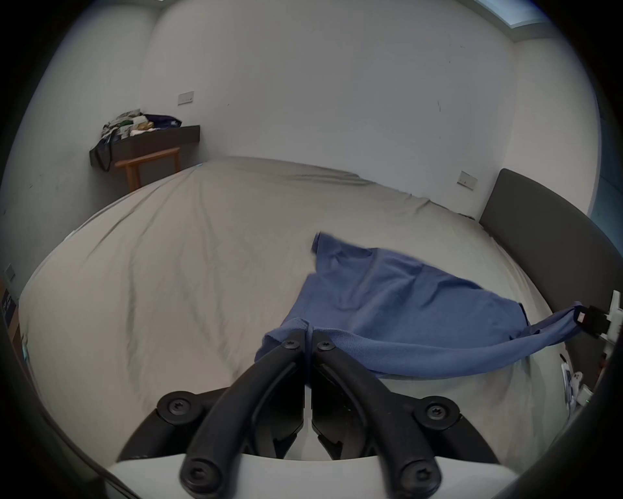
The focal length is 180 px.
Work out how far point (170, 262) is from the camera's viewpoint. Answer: roughly 286 mm
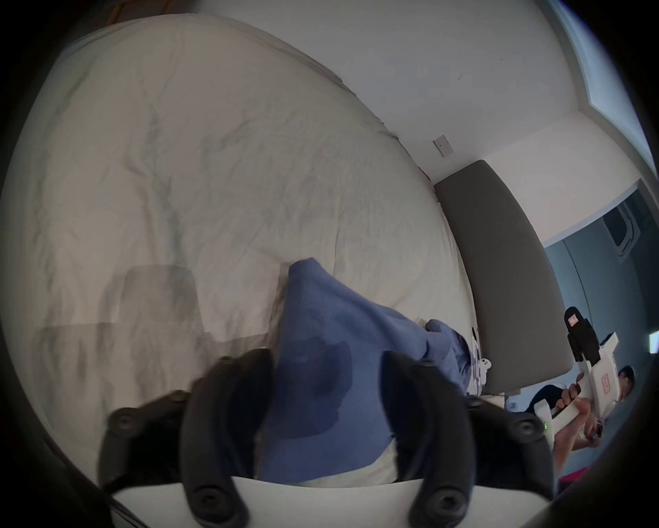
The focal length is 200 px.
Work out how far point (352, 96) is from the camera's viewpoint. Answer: roughly 762 mm
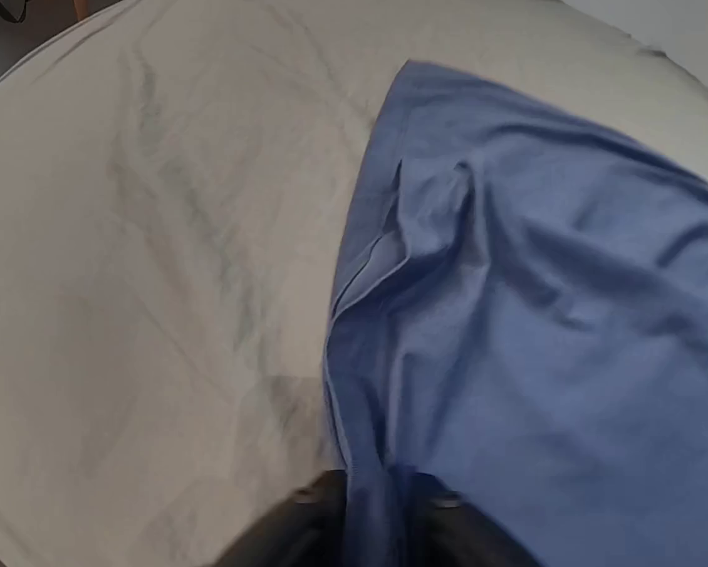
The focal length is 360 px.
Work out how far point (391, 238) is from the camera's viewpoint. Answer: roughly 182 mm
